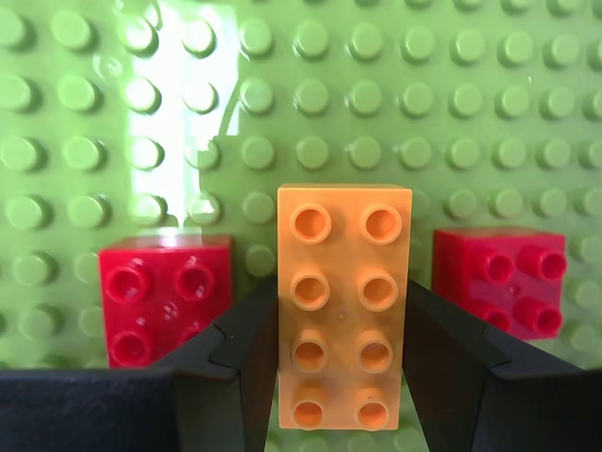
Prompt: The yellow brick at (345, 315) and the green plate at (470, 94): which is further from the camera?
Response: the green plate

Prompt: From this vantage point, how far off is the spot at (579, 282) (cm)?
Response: around 13.0 centimetres

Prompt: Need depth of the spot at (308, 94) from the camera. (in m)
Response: around 0.109 metres

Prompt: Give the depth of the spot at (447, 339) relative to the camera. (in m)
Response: around 0.071 metres

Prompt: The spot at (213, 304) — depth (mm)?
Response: around 97 millimetres

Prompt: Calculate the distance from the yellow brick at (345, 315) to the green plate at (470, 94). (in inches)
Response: around 3.1 inches

